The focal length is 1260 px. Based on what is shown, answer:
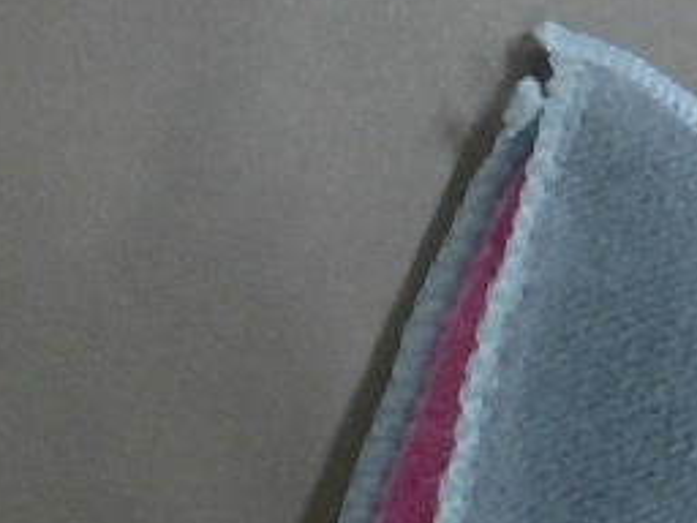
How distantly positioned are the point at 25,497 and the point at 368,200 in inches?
2.31

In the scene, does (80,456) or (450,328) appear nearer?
(80,456)

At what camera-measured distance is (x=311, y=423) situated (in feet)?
0.549

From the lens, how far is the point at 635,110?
18.8 centimetres

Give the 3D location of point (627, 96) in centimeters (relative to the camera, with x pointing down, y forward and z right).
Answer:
(-2.4, 18.8, 4.1)

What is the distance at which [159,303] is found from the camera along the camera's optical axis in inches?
6.20

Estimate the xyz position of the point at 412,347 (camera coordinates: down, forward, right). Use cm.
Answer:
(1.2, 17.3, 0.9)

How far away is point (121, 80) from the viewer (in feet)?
0.507

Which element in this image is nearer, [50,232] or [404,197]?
[50,232]

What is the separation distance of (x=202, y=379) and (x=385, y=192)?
36 millimetres

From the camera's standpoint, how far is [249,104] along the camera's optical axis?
0.535 feet

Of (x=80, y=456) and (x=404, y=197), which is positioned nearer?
(x=80, y=456)

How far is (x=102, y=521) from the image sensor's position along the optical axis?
154 millimetres

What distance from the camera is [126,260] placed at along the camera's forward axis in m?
0.155

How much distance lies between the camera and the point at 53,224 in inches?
5.94

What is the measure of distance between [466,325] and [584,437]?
25mm

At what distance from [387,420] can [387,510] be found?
0.039 ft

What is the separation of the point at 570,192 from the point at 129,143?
65mm

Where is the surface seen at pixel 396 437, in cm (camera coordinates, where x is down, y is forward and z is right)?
(2.4, 17.2, 0.6)

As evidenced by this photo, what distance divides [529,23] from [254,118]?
0.046 meters

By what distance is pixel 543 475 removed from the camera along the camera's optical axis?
0.179 m
